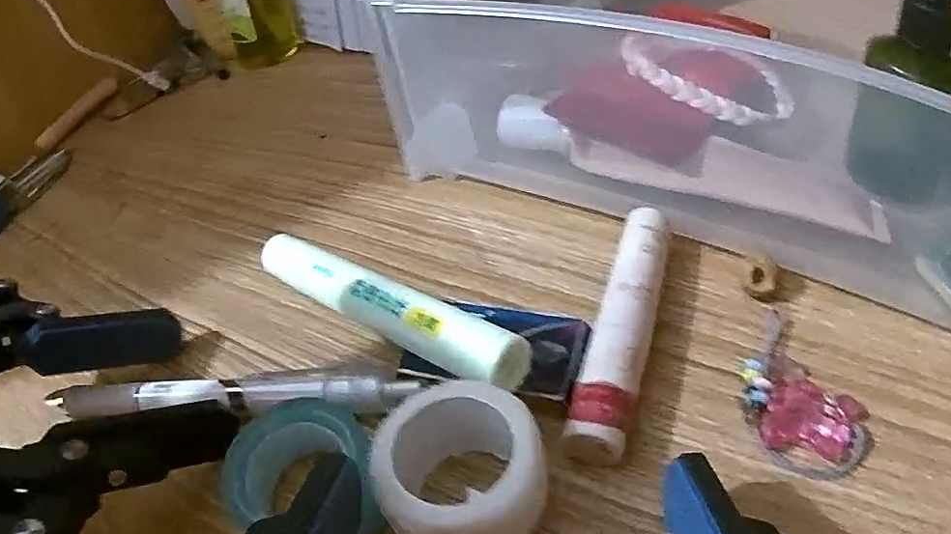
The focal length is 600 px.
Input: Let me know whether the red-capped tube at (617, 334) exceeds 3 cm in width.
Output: No
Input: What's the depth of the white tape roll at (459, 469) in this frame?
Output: Roughly 14.6 cm.
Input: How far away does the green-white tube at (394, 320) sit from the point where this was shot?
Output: 15.3 cm.
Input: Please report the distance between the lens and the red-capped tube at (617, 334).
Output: I'd estimate 15.0 cm.
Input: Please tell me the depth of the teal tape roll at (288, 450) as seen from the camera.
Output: Estimated at 14.3 cm.
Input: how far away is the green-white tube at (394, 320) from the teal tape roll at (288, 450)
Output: The distance is about 4.4 cm.
